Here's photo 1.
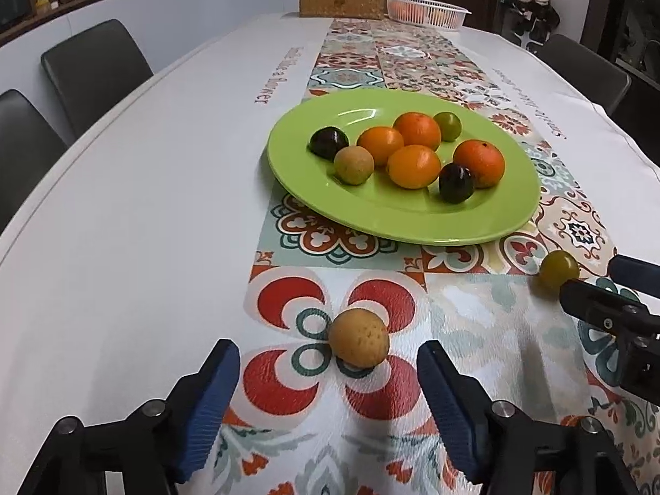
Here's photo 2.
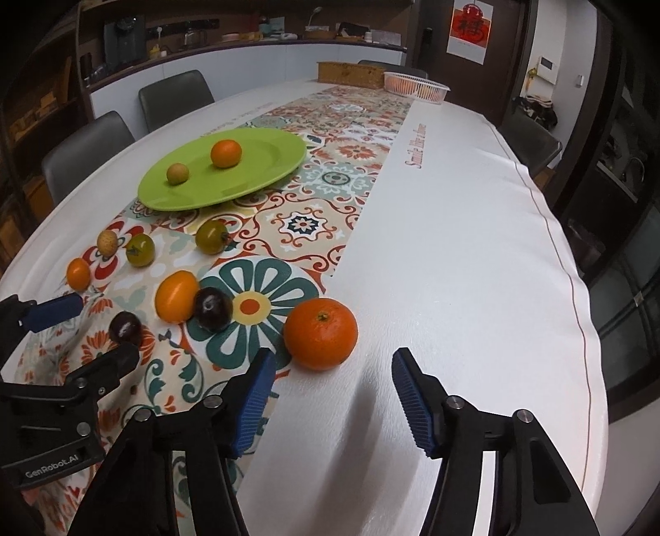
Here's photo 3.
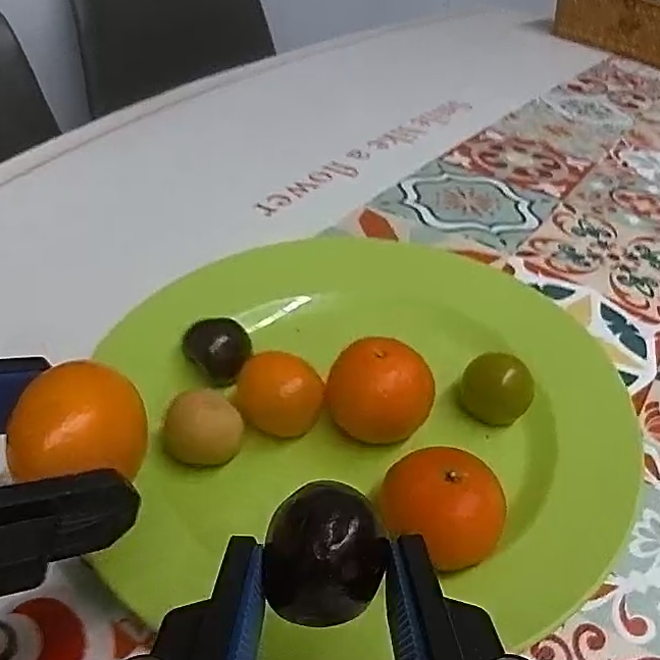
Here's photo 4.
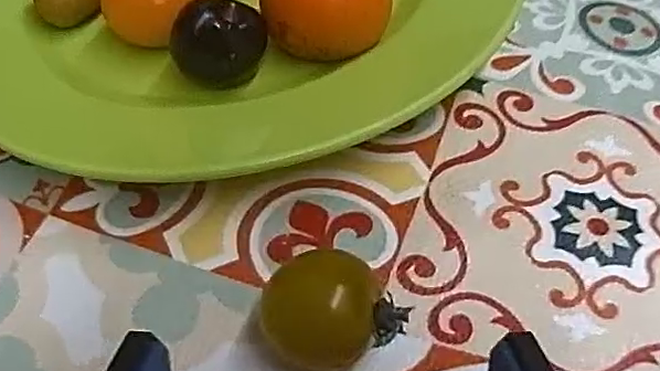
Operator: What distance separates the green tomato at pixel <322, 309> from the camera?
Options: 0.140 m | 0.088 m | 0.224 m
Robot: 0.140 m
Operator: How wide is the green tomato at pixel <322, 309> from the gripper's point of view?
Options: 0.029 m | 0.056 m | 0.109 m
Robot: 0.029 m
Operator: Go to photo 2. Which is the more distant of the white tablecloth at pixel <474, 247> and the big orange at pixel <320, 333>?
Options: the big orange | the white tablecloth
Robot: the white tablecloth
